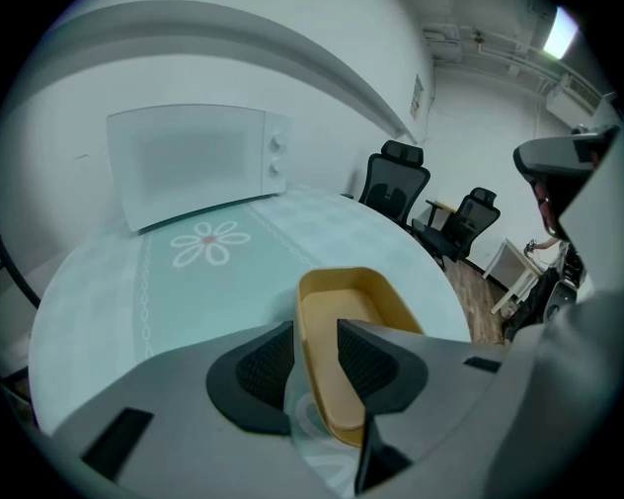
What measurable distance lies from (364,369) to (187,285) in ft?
0.737

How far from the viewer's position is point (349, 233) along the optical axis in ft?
1.149

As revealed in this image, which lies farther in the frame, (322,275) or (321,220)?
(321,220)

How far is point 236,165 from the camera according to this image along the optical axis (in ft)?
1.064

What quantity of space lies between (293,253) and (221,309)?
144 millimetres

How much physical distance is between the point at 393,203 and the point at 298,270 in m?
1.222

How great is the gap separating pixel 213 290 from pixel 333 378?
0.174 metres

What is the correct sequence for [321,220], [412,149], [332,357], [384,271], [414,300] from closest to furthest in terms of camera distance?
[332,357]
[414,300]
[384,271]
[321,220]
[412,149]

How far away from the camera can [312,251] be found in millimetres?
271

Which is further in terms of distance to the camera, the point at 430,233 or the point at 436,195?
the point at 436,195

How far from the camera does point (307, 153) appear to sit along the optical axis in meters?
0.877

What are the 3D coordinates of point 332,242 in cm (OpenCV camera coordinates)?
(4.2, -1.4, 30.5)

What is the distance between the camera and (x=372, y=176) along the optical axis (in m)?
1.176

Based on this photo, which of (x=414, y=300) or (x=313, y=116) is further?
(x=313, y=116)

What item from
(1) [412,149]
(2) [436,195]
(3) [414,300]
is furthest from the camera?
(2) [436,195]

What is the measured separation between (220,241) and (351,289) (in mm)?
241

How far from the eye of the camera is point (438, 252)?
1.127 metres

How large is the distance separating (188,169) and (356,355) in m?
0.412

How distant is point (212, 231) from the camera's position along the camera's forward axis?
0.272 meters

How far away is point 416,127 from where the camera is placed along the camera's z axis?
57.87 inches

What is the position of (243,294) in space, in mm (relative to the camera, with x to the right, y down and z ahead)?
(-88, 58, 176)

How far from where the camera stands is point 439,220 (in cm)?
195.5

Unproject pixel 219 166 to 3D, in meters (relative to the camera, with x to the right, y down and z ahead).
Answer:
(-0.220, -0.198, 0.295)
